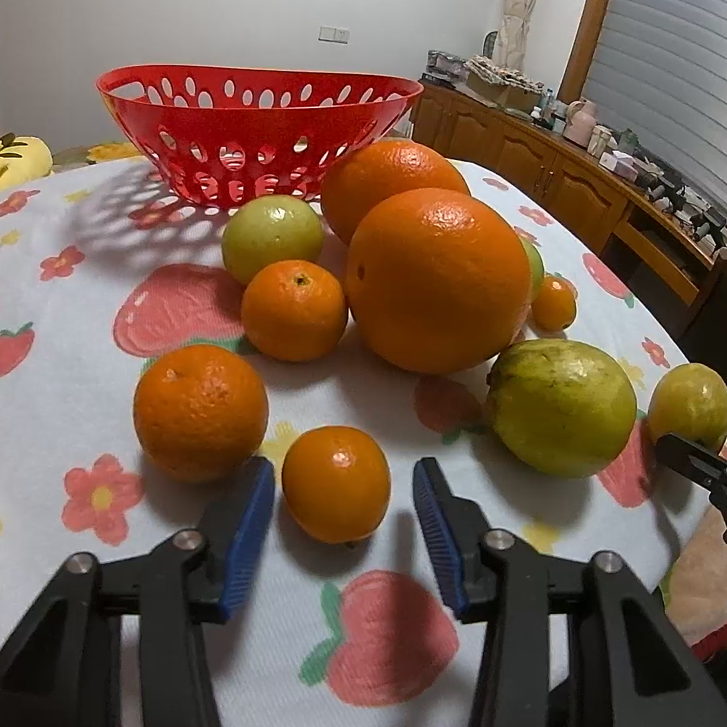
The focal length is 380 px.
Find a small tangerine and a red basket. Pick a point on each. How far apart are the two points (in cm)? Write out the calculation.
Small tangerine: pixel (335, 483), depth ≈ 10.2 cm
Red basket: pixel (260, 125), depth ≈ 16.7 cm
Offset across the image ≈ 16.5 cm
Depth offset = 16.7 − 10.2 = 6.5 cm
Straight-line distance = √(offset across the image² + depth offset²) = √(16.5² + 6.5²) = 17.7 cm
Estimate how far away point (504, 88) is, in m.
1.294
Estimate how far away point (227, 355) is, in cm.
11.9
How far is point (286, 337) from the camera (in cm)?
14.8
